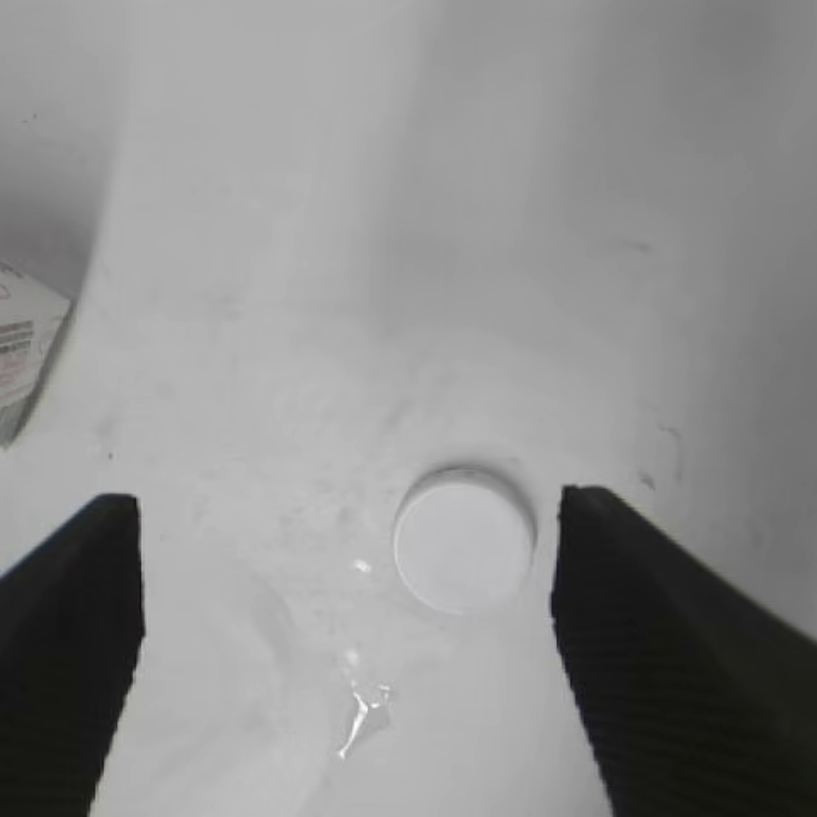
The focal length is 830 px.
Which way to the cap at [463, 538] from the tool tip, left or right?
right
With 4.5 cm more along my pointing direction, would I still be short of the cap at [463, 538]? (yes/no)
yes
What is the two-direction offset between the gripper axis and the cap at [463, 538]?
3.4 cm to the right and 6.6 cm down
